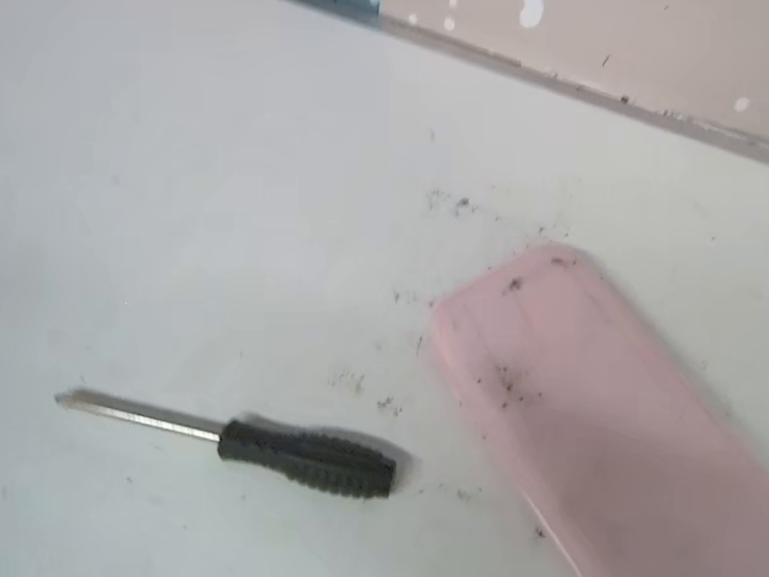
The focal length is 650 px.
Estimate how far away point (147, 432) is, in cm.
28.0
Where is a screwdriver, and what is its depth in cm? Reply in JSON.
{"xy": [330, 464], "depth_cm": 26.9}
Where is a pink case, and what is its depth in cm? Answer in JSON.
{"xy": [699, 558], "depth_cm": 25.4}
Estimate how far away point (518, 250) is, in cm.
36.5
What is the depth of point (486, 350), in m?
0.292
